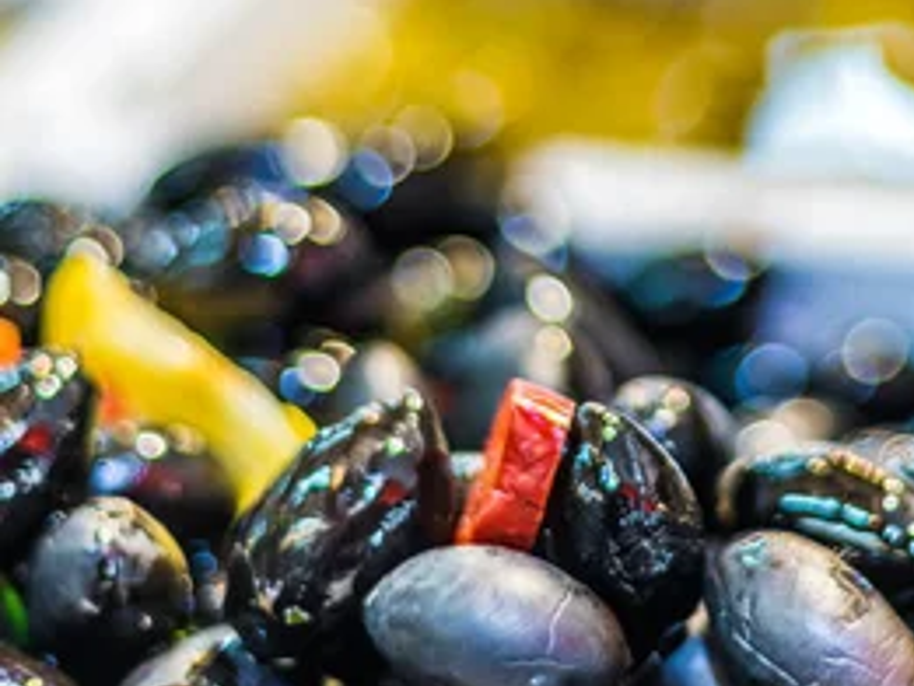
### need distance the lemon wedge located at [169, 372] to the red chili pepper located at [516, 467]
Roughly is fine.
~66 millimetres

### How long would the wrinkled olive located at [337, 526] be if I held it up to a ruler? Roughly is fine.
~27 millimetres

